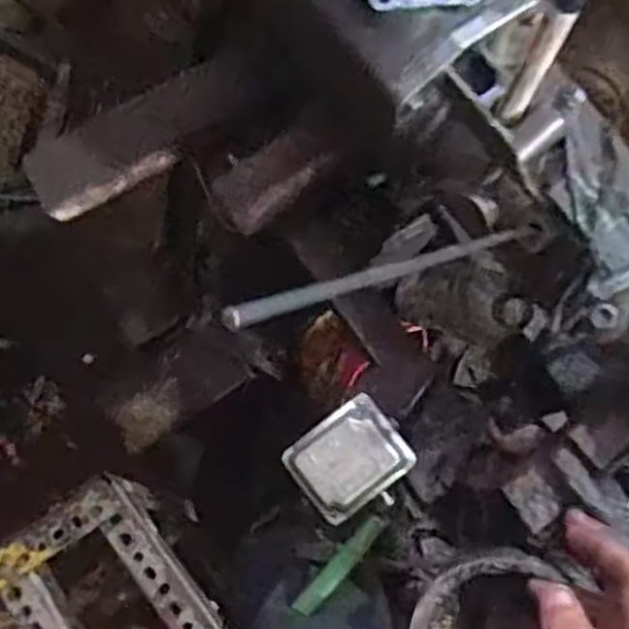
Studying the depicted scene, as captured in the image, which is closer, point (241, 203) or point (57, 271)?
point (241, 203)

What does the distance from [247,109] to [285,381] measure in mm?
468

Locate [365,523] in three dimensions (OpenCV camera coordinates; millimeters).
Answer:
(41, 170, 624)

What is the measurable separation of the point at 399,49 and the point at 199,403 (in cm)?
72.4

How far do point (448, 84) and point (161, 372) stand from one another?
73.4cm

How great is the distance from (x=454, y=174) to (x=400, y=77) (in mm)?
116

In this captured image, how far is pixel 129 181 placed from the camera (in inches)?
28.37

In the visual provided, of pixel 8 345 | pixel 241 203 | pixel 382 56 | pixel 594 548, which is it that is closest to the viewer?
pixel 594 548

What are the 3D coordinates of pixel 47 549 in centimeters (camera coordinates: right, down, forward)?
(-23.9, 21.1, 70.4)

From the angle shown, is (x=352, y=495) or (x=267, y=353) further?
(x=267, y=353)

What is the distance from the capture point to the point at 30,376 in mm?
1296

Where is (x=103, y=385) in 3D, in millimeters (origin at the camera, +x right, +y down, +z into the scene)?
(-351, 120, 1317)

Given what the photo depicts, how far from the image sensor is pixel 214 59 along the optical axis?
0.712 metres

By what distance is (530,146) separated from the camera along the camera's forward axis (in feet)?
1.674

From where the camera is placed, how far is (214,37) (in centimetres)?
70.8

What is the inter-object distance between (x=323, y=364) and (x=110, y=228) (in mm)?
463

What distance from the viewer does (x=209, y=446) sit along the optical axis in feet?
3.730

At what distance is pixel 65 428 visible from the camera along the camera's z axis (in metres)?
1.305

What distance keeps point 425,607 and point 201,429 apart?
0.627 meters

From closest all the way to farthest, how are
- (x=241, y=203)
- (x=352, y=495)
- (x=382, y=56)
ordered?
1. (x=382, y=56)
2. (x=352, y=495)
3. (x=241, y=203)

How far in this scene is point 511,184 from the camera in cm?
53.8

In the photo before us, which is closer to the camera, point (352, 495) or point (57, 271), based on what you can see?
point (352, 495)

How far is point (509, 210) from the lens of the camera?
0.532 m
